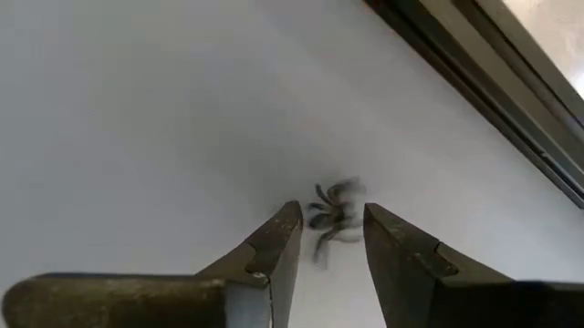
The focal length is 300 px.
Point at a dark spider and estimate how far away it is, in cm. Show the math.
Location: (333, 220)
Endpoints: (308, 220), (352, 220)
Apparent size = 352 - 308 = 44 px
Physical size: about 1.7 cm
Depth = focal length * physical size / apparent size = 300 * 1.7 / 44 = 11.6 cm
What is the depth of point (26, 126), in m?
0.080
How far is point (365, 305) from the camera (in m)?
0.124
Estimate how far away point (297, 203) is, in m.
0.102
